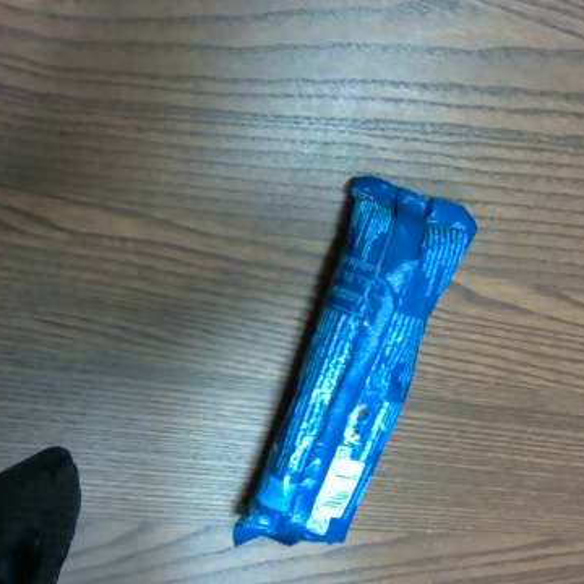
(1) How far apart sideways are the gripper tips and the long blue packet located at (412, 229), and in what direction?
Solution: right: 1.1 inches
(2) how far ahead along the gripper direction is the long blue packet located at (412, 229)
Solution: 6.1 inches
